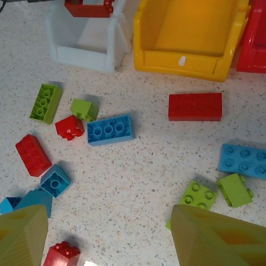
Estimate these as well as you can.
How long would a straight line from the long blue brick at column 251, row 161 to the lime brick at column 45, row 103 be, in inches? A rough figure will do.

Roughly 12in in a straight line.

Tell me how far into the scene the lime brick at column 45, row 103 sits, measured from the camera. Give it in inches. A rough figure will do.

Somewhere near 14in.

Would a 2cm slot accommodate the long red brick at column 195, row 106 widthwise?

No.

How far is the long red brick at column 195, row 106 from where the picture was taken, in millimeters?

Estimated at 273mm.

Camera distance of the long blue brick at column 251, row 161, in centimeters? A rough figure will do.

It's 24cm away.

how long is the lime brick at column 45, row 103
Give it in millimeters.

Probably 64mm.

